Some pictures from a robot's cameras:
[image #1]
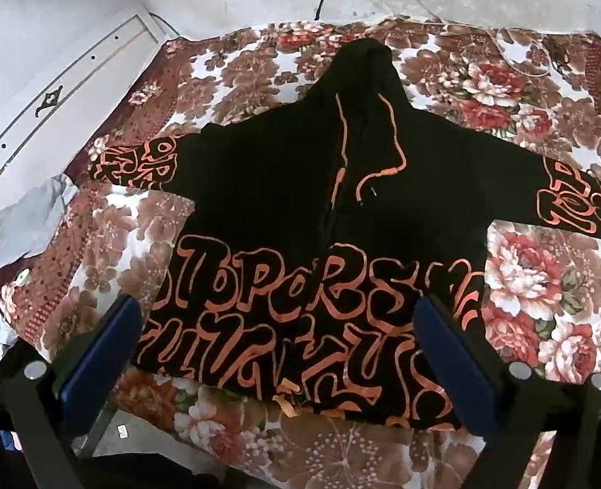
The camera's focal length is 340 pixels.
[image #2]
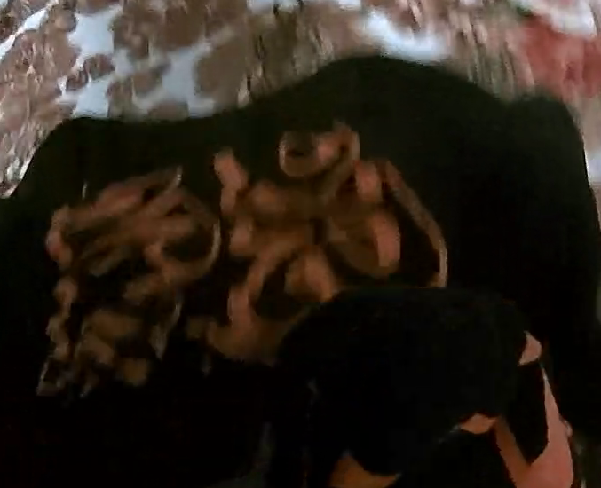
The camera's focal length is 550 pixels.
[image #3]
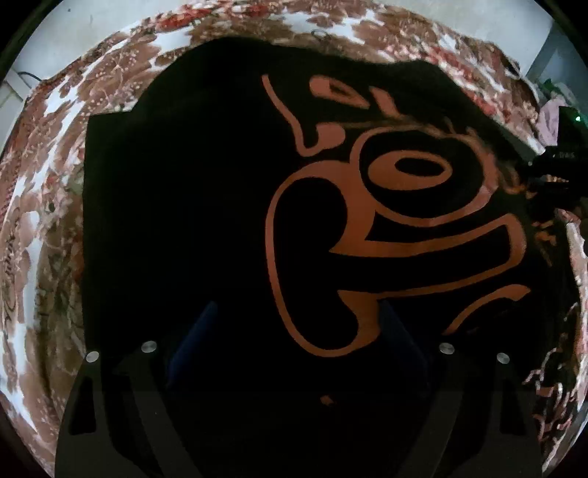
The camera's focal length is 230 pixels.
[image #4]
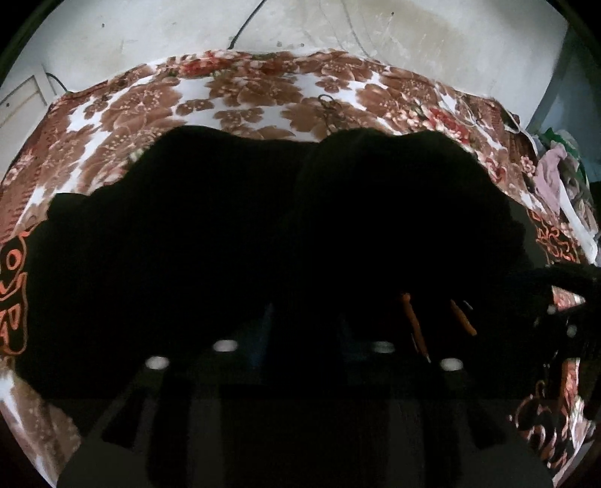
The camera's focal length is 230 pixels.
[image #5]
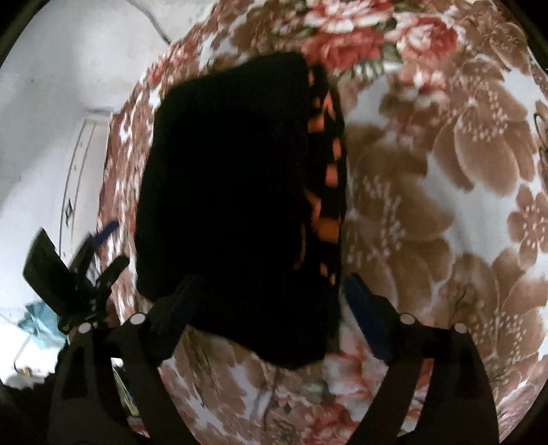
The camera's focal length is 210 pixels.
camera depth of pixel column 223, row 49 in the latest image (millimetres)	373
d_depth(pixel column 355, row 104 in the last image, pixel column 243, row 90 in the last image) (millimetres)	29
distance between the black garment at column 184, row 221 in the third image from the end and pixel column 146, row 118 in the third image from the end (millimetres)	121
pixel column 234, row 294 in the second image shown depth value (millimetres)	344
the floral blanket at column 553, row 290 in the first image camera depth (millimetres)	471
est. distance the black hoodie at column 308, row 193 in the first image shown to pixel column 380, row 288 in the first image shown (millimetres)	257
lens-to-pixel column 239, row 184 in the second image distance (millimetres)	388
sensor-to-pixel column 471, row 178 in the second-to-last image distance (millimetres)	123
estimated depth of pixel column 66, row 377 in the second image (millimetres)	369
